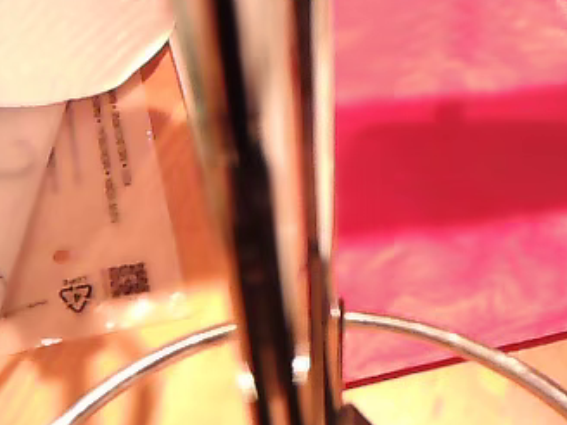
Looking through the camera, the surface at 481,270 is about twenty-five centimetres away.
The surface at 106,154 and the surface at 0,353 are eight centimetres apart.
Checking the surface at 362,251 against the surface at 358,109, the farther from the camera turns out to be the surface at 358,109.
